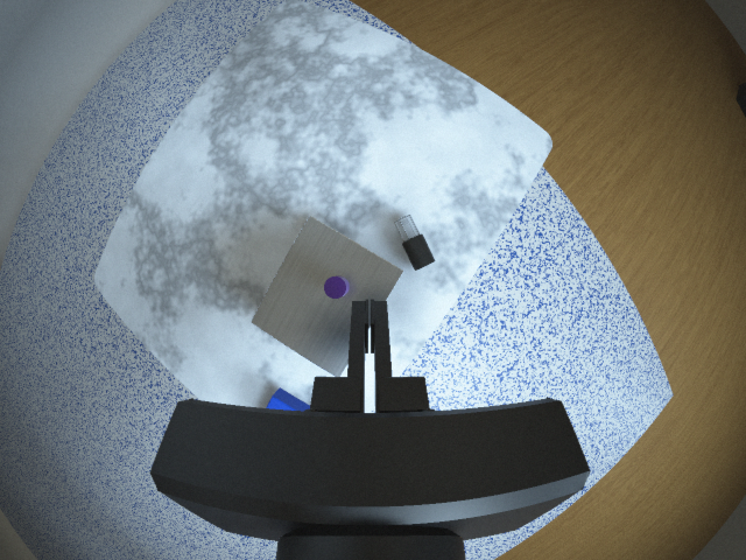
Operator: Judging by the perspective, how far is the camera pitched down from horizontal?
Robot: 87 degrees.
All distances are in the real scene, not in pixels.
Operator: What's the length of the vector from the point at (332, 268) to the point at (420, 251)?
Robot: 6 centimetres.
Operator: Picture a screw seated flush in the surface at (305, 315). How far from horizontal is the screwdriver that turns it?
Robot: 90 degrees.
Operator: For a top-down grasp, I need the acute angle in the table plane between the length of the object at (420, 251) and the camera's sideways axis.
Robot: 64 degrees.
